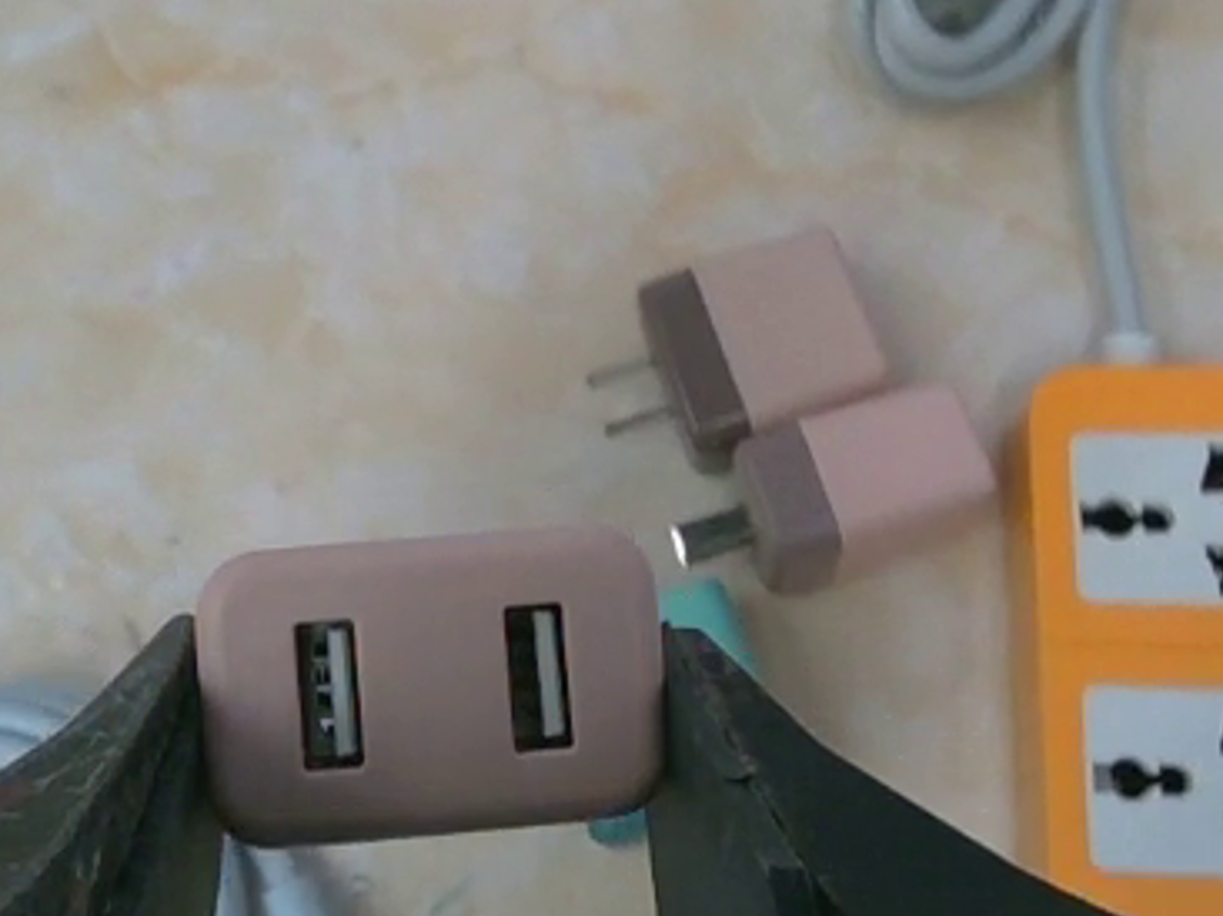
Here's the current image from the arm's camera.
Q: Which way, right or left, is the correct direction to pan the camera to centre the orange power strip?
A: Right.
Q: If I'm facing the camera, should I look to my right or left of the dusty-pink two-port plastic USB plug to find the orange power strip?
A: Left.
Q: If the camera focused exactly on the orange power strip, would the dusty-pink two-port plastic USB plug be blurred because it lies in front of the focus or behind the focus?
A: In front of the focus.
